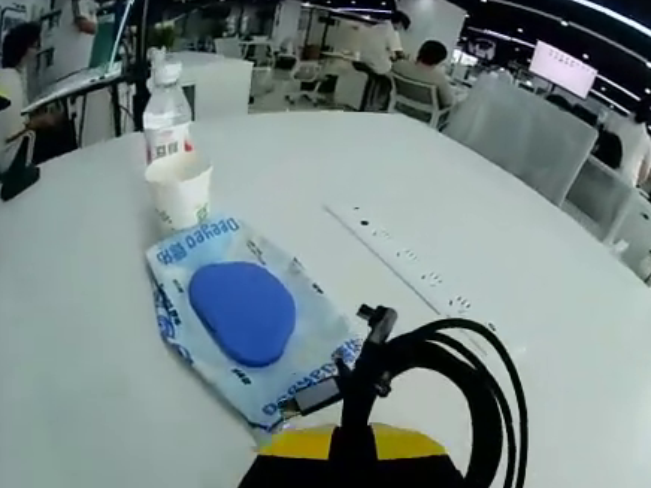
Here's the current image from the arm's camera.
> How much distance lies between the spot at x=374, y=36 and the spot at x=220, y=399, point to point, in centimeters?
407.2 cm
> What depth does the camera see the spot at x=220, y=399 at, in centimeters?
20.1 cm
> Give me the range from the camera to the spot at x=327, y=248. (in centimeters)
35.8 cm
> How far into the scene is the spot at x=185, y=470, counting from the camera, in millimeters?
153 mm
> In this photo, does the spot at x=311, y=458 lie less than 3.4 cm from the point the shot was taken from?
No
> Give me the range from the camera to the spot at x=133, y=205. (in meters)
0.376 m
